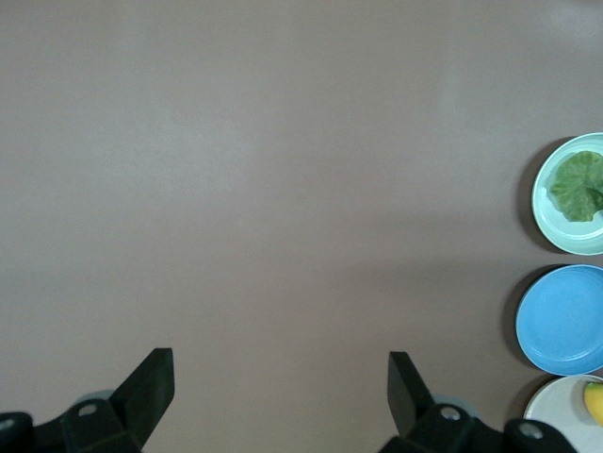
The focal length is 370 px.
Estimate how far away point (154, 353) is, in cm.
14.3
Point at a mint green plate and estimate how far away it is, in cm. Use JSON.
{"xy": [580, 238], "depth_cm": 60.8}
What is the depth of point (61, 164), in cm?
59.7
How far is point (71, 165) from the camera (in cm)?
59.7
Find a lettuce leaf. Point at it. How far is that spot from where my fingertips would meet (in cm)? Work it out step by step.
Where the fingertips would meet: pixel (281, 368), depth ≈ 16.4 cm
Lettuce leaf: pixel (577, 189), depth ≈ 59.5 cm
Ahead = object depth − fingertip depth = 59.5 − 16.4 = 43.1 cm
Right of the fingertips ≈ 45.9 cm
Down from the fingertips ≈ -13.0 cm
Total distance = √(ahead² + right² + down²) = √(43.1² + 45.9² + (-13.0)²) = 64.3 cm
